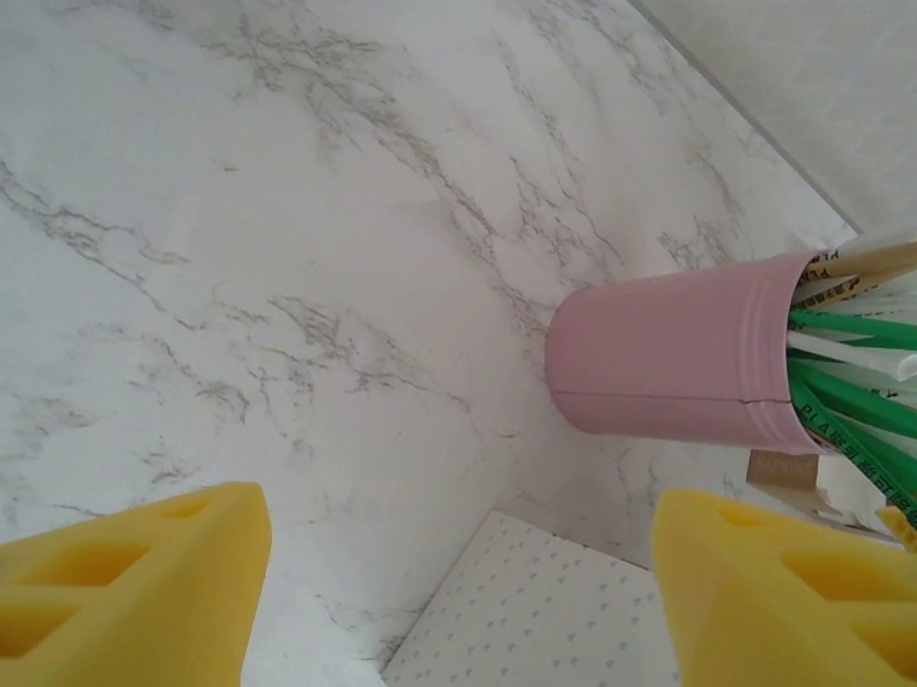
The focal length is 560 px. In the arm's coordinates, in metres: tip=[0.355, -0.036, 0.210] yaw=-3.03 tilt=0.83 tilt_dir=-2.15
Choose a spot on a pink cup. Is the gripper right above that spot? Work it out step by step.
Pink cup: at (674, 357)
Spot straight below the gripper: (221, 436)
Error right in the picture ≈ 0.202 m
Error up in the picture ≈ 0.043 m
Picture right, in the arm's axes = (cos(yaw), sin(yaw)) = (cos(-3.03), sin(-3.03)) = (-0.994, -0.111)
Picture up, in the arm's axes = (-sin(yaw), cos(yaw)) = (0.111, -0.994)
Move = error right * picture right + error up * picture up = 0.202 * (-0.994, -0.111) + 0.043 * (0.111, -0.994) = (-0.196, -0.065) m
Target = tip + move = (0.355, -0.036) + (-0.196, -0.065) = (0.159, -0.101) m
Length of the move = sqrt((-0.196)^2 + (-0.065)^2) = 0.206 m
Lined up (within 0.02 m)? 0.206 >= 0.02, so no
